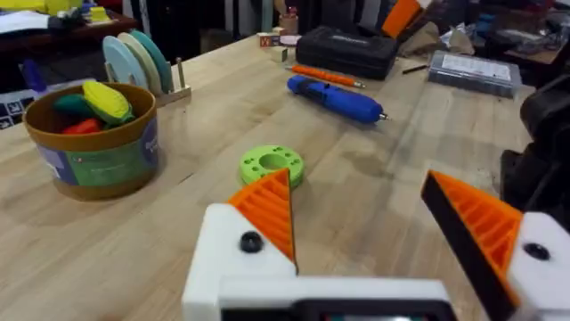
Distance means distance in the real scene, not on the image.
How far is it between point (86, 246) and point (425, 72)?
821 millimetres

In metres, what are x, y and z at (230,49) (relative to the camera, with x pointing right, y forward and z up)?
(-0.143, 0.890, 0.313)

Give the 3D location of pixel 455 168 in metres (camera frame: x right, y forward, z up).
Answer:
(0.265, 0.497, -0.008)

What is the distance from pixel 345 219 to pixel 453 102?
467 mm

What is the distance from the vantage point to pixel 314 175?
46.3cm

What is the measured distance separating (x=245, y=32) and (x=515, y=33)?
8.194 feet

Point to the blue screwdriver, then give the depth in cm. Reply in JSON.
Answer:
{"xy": [337, 98], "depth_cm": 59.6}

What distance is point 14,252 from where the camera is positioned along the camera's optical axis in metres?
0.330

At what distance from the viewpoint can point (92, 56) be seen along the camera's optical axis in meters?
1.420

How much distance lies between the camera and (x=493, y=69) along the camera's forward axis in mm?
794

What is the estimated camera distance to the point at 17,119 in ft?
4.247

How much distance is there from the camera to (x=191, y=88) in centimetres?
64.0

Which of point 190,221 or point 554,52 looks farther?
point 554,52

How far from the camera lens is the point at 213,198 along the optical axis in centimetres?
41.2

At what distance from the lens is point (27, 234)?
13.72 inches

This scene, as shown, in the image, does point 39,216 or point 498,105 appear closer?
point 39,216

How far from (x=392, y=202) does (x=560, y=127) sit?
19.2 centimetres

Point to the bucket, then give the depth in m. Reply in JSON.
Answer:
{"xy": [98, 152], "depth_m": 0.351}

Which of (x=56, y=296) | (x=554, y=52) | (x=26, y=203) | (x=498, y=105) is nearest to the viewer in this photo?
(x=56, y=296)

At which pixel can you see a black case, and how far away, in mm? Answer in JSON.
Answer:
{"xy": [346, 49], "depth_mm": 769}
